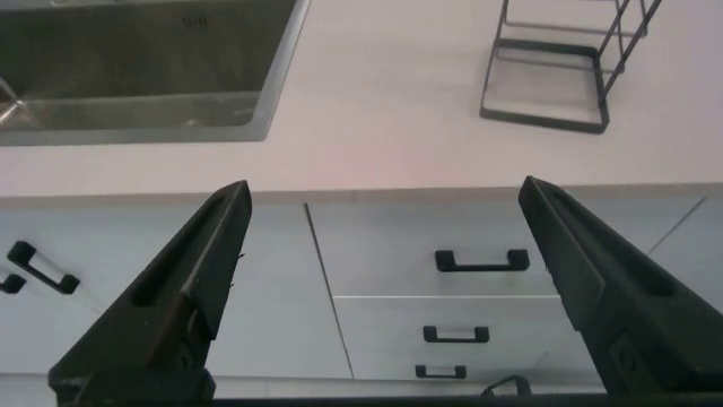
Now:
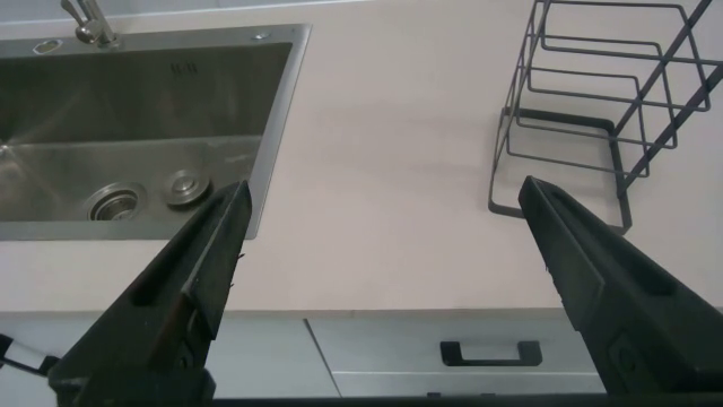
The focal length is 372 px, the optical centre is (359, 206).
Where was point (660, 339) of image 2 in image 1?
on the gripper
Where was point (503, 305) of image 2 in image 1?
[491, 185]
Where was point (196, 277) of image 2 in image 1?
on the gripper
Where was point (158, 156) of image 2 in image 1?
[167, 110]
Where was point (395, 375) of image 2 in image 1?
[393, 302]
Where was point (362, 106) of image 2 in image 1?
[362, 41]
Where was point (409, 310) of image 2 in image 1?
[405, 190]
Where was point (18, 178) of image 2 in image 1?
[30, 125]
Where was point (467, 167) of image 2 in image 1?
[459, 85]
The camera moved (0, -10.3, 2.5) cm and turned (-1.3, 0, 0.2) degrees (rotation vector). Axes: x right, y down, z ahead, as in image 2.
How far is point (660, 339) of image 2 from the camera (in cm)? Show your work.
Same point in image 1: it moves with the camera, so can't triangulate
Depth by eye ≈ 6.9 cm
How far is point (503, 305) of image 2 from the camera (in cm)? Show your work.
Same point in image 1: (491, 185)
Lens distortion: small
Without the rotation = (491, 185) rotated by (1.3, 0, -0.2) degrees = (491, 176)
Parallax in y = 176 - 305 = -129 px
Pixels from centre = 176 - 206 = -30 px
Depth = (focal length * move down - pixels from centre * move ahead) / parallax = (372 * (-10.3) - (-30) * 2.5) / (-129) = (-3831.6 - (-75)) / (-129) = -3756.6 / (-129) = 29.1 cm
